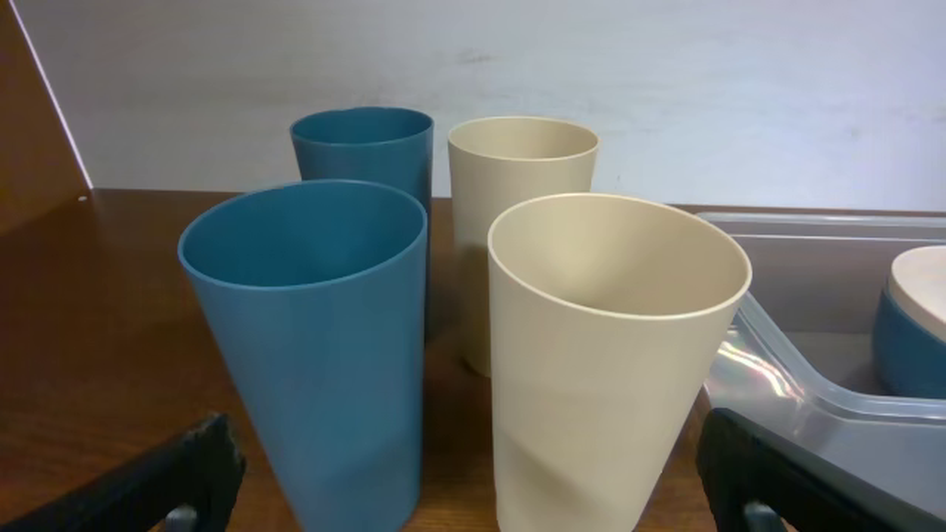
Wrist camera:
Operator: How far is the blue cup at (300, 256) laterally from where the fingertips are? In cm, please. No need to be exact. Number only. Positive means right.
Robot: -8
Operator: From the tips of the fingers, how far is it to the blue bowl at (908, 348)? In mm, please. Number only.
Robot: 347
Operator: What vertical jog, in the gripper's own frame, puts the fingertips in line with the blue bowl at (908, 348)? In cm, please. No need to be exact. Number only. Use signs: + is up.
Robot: -11
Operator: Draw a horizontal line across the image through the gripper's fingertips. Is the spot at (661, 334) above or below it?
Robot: above
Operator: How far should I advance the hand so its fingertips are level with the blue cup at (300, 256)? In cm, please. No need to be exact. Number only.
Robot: 14
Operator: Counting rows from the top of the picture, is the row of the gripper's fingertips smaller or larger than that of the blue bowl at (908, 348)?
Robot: larger
